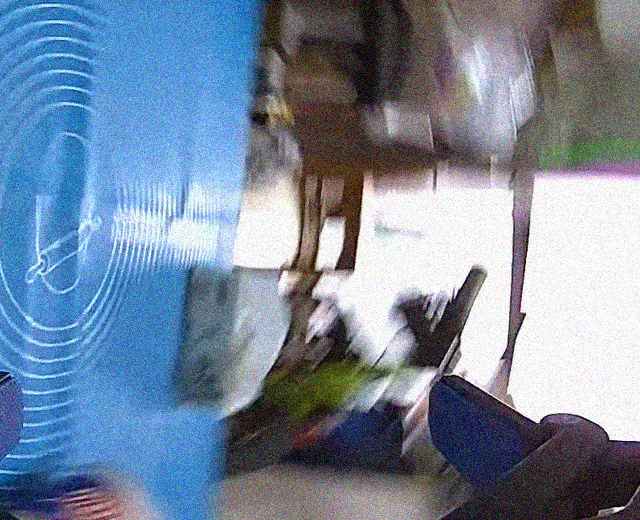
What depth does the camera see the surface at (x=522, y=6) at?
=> It's about 1.040 metres away.
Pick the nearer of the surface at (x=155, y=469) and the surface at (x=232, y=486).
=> The surface at (x=155, y=469) is closer.
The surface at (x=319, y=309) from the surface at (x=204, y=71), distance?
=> Somewhere around 1.298 metres.
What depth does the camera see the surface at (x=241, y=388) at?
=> 0.582 metres or so.
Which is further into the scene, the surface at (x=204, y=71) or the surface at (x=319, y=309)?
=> The surface at (x=319, y=309) lies farther out.
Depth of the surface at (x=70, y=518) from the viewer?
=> Approximately 0.299 metres.
